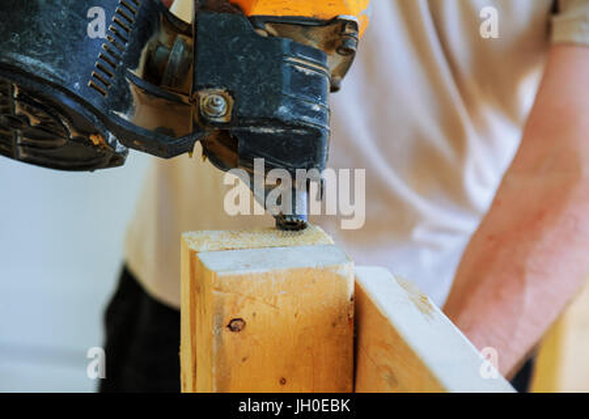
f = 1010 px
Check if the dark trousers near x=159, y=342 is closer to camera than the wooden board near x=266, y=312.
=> No
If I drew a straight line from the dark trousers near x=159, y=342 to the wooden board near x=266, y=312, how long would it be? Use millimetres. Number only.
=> 380
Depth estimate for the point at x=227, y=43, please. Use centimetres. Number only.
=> 59.2
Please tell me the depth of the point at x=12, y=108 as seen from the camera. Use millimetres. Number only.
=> 602
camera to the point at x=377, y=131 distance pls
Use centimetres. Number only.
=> 86.0
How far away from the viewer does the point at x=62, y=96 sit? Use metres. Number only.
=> 0.579
